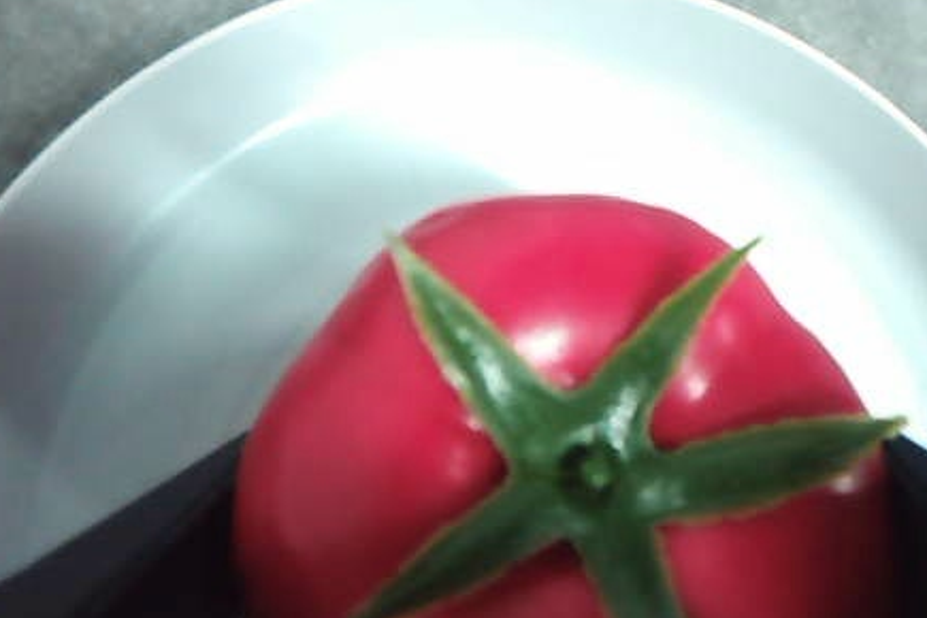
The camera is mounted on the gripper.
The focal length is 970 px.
The white plate at (114, 324) appears at a camera distance of 6.0 inches.
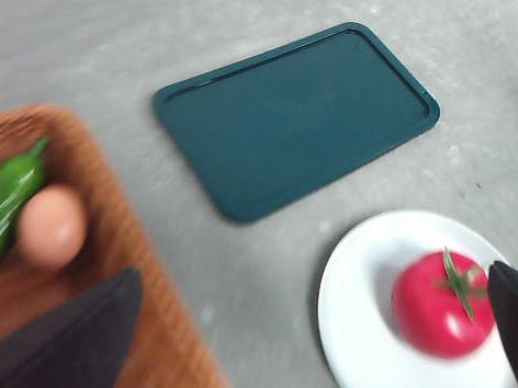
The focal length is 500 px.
The tomato at (441, 308) appears at a camera distance of 13.9 inches.
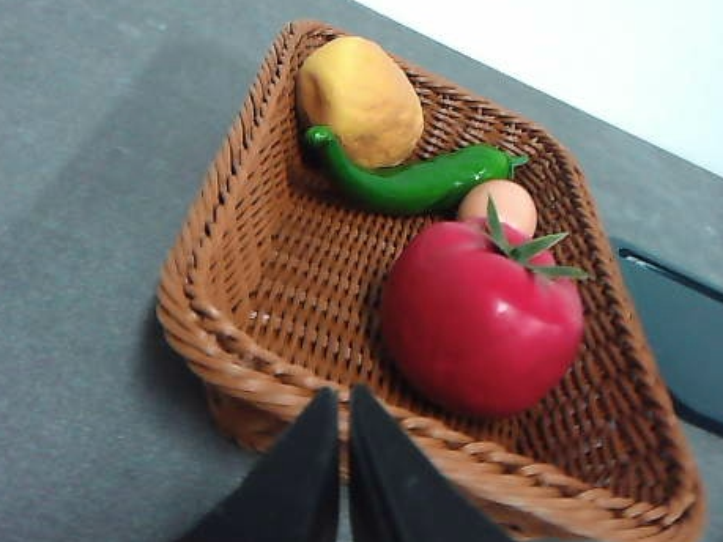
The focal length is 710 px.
The egg at (515, 207) appears at a camera distance of 15.3 inches.
